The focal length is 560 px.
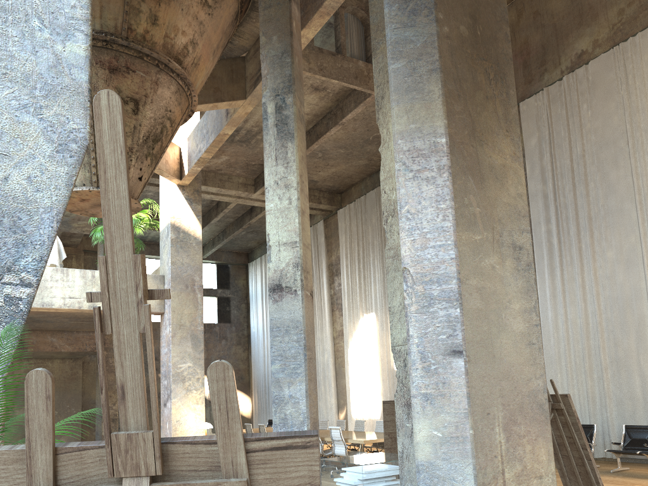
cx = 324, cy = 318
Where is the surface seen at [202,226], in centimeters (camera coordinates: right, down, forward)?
(-505, -383, 2318)

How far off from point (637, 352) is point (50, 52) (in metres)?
11.6

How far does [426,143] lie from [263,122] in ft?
7.37

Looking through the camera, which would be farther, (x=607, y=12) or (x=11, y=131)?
(x=607, y=12)

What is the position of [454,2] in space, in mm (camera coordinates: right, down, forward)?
(1097, -2648, 4670)

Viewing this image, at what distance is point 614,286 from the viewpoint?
11.6 metres

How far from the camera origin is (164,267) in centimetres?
1047

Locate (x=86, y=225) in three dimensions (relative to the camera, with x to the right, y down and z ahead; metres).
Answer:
(-5.94, -2.32, 13.91)

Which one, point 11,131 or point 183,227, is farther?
point 183,227

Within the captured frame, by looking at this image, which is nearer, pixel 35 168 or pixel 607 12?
pixel 35 168

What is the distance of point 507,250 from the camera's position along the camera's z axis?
14.9 feet

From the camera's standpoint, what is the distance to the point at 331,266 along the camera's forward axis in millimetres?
21886

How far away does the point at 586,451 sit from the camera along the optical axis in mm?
4615

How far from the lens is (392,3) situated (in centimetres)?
347

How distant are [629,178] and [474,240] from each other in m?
8.99

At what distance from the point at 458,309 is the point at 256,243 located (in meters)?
25.1

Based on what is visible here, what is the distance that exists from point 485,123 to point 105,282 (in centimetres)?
437

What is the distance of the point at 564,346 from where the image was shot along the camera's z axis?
41.1 ft

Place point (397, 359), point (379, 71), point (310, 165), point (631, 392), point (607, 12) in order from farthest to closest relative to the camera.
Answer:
point (310, 165), point (607, 12), point (631, 392), point (379, 71), point (397, 359)

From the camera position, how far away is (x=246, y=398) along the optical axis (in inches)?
1114

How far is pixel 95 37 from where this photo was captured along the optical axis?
4965 mm

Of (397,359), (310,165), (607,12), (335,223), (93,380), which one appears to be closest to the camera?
(397,359)

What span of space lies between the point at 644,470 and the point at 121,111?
38.4 feet
